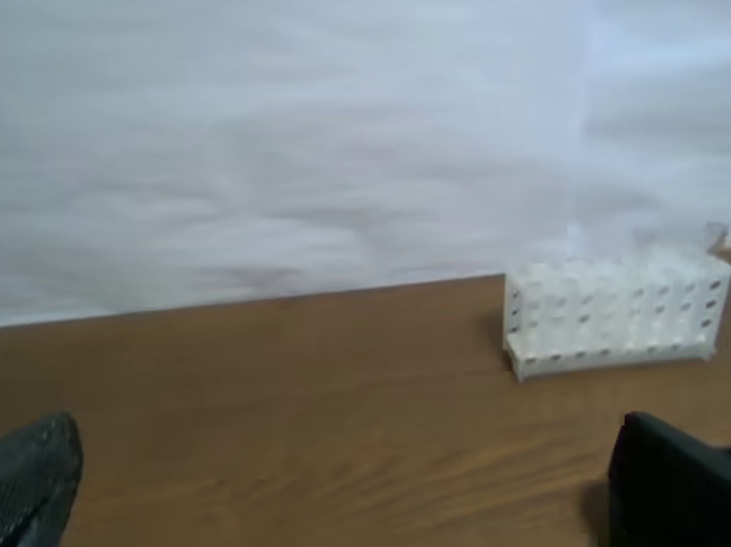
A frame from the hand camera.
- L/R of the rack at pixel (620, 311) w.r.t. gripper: right
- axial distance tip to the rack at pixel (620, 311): 0.33 m
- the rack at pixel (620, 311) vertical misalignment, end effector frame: down 0.18 m
